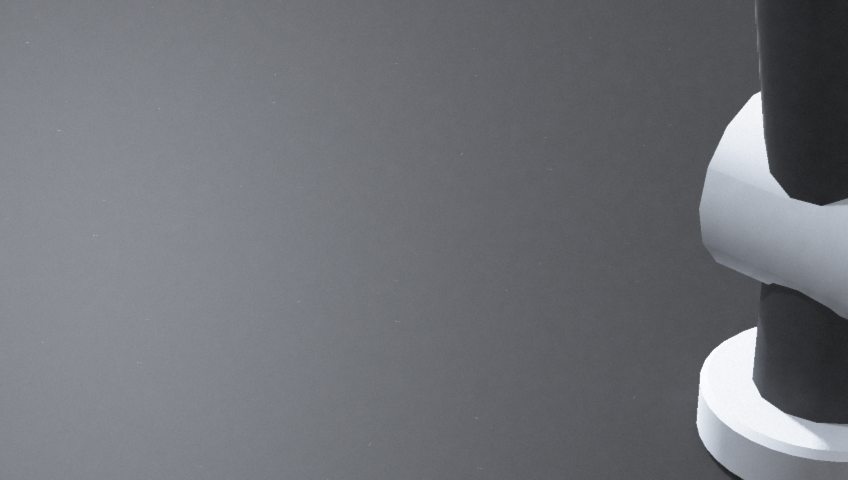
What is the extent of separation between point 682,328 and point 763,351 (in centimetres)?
14.0

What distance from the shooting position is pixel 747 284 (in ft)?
4.31

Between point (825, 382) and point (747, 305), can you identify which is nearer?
point (825, 382)

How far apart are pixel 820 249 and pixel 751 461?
134mm

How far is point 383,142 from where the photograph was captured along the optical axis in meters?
1.48

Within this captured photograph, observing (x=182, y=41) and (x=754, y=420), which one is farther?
(x=182, y=41)

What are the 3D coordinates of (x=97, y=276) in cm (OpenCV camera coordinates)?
(-20.7, 2.3, 132.0)

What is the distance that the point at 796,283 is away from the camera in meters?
1.08

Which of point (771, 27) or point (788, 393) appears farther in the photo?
point (788, 393)

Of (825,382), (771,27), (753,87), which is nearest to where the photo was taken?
(771,27)

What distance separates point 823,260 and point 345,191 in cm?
44.8

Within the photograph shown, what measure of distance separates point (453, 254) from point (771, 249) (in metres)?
0.31

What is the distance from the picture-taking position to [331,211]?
1.40 meters

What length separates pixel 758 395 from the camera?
3.751ft

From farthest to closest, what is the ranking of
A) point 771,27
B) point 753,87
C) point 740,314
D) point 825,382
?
point 753,87
point 740,314
point 825,382
point 771,27

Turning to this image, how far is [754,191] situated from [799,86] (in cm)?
8.3

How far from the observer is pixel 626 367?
1.23 metres

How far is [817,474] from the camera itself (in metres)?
1.10

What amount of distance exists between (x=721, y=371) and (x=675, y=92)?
0.43 meters

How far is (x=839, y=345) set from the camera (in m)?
1.10

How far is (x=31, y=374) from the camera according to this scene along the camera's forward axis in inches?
48.11

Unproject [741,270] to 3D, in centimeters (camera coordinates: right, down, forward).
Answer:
(17.1, 1.6, 112.0)

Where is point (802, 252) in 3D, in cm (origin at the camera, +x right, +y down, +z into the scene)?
(19.4, 0.6, 106.2)
